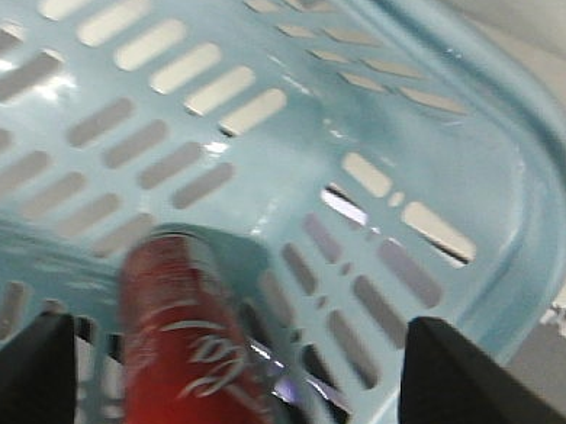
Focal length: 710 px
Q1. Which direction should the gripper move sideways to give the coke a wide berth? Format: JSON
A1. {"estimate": "right"}

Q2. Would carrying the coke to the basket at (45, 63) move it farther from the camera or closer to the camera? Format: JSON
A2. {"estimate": "farther"}

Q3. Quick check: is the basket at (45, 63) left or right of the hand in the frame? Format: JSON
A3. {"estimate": "left"}

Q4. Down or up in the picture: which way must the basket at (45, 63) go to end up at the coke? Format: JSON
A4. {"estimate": "down"}

